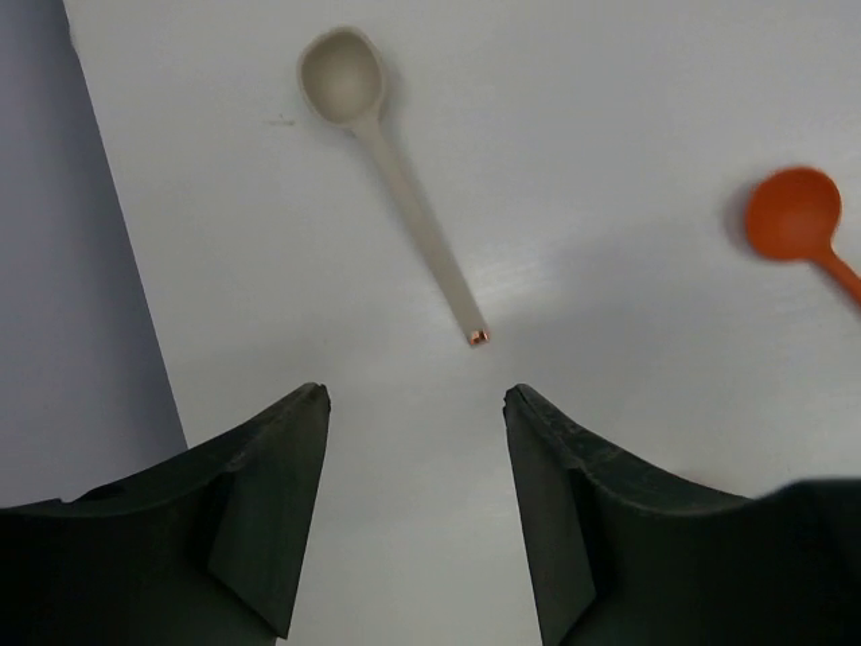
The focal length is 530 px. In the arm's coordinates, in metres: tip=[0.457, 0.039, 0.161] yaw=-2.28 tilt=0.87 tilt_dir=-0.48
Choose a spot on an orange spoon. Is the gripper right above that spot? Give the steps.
Orange spoon: at (794, 209)
Spot straight below the gripper: (493, 346)
Error right in the image ≈ 0.140 m
Error up in the image ≈ 0.065 m
Image right, in the arm's axes = (cos(yaw), sin(yaw)) = (cos(-2.28), sin(-2.28)) = (-0.651, -0.759)
Image up, in the arm's axes = (-sin(yaw), cos(yaw)) = (0.759, -0.651)
Move = error right · image right + error up · image up = 0.140 · (-0.651, -0.759) + 0.065 · (0.759, -0.651) = (-0.042, -0.149) m
New position = tip + move = (0.457, 0.039) + (-0.042, -0.149) = (0.415, -0.110) m
Length of the move = √((-0.042)² + (-0.149)²) = 0.155 m
Lined up (within 0.02 m)? 0.155 ≥ 0.02, so no
